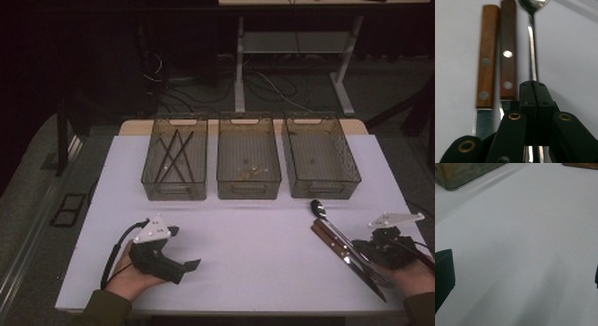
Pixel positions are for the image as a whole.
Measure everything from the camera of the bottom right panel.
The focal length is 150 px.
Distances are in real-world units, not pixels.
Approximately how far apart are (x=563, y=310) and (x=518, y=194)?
16.8cm

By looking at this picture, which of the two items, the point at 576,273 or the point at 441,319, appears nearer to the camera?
the point at 441,319

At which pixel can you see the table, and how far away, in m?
[537, 231], 0.181 m

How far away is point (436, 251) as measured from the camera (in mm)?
143

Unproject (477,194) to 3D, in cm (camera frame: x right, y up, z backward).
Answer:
(-5.6, 7.1, -20.7)

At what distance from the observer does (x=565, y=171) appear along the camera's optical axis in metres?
0.293

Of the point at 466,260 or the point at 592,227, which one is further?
the point at 592,227

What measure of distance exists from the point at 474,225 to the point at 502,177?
119 millimetres

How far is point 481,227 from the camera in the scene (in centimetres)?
17.2

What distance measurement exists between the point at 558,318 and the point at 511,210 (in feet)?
0.450

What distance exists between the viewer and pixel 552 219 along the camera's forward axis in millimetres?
199

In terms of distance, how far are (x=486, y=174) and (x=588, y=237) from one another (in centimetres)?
18.4

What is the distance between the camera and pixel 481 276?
135 millimetres

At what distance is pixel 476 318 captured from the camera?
0.114 m

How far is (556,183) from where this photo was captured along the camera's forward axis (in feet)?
0.850

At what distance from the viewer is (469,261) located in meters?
0.143

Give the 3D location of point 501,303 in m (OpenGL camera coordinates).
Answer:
(-0.012, -0.050, -0.124)

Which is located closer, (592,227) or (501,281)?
(501,281)
